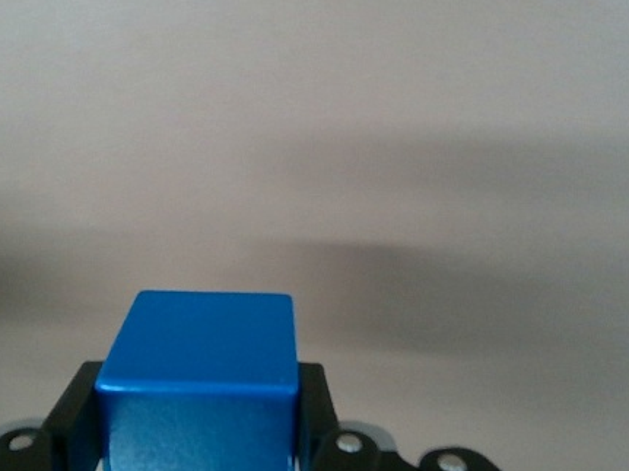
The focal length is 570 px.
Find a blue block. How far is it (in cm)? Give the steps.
Pixel: (199, 375)
Edges: (101, 414), (295, 414)
Size in the image = 295 - 101 = 194 px
Physical size ≈ 4.6 cm
Distance from the camera = focal length * physical size / size in the image = 570 * 4.6 / 194 = 13.5 cm
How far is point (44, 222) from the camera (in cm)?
33.6
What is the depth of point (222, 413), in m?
0.131
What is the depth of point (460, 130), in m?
0.296
